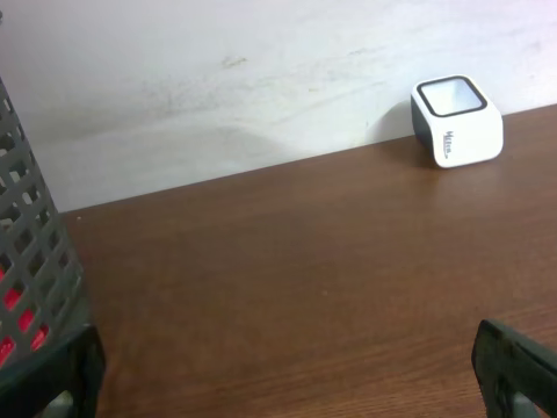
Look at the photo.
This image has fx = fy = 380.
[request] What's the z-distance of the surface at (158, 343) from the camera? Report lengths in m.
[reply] around 0.34 metres
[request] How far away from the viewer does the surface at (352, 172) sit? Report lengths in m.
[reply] around 0.54 metres
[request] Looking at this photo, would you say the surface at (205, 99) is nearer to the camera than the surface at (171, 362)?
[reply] no
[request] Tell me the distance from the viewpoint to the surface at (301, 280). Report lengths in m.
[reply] around 0.37 metres
